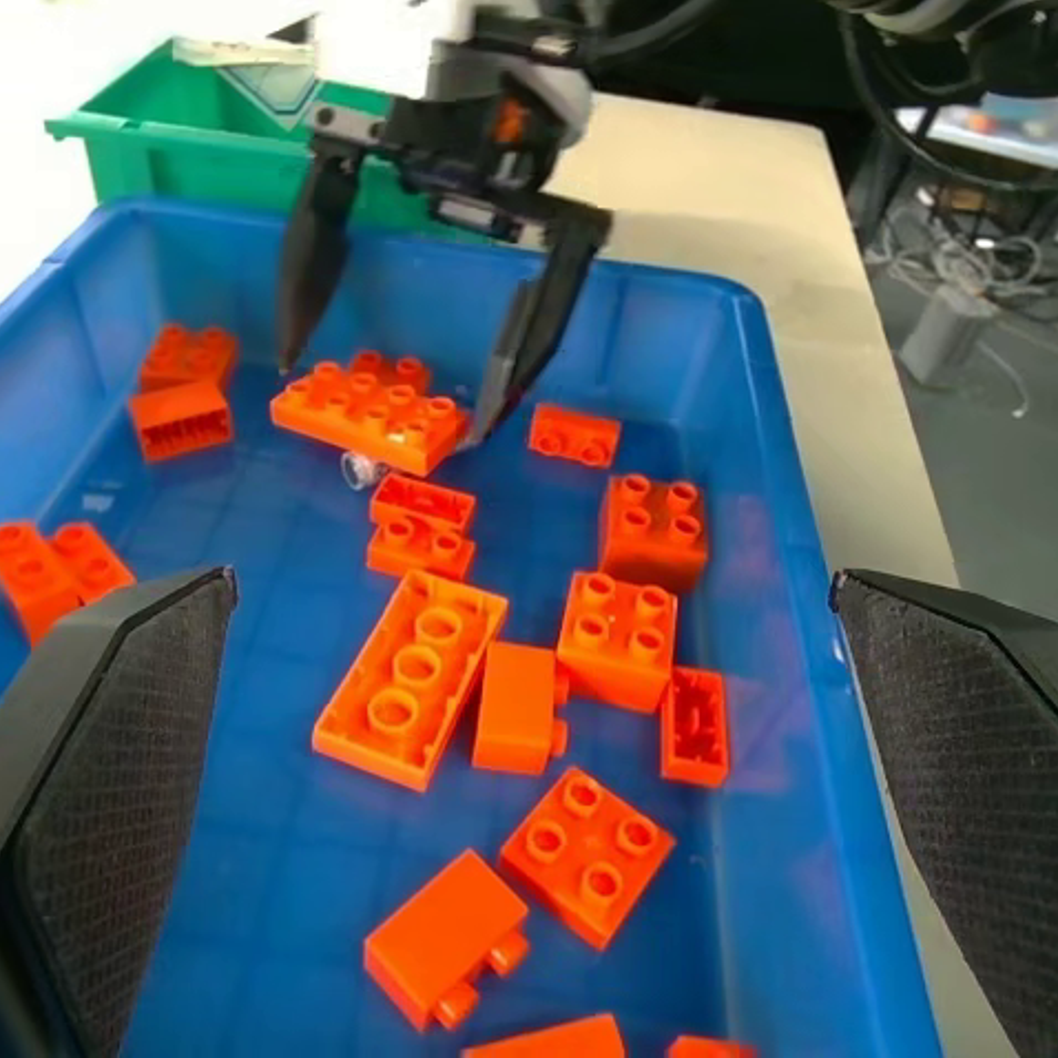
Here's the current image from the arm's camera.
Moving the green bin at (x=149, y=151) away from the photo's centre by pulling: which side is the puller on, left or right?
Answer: left
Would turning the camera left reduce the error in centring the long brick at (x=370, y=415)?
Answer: yes
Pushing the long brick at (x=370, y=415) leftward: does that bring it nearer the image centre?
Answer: no
